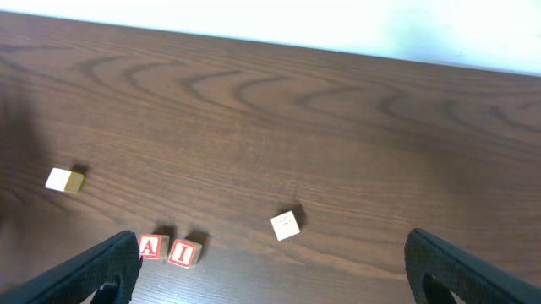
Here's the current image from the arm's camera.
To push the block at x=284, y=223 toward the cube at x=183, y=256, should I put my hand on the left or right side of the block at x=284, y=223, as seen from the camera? Right
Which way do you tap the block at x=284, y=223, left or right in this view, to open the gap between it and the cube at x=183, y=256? Right
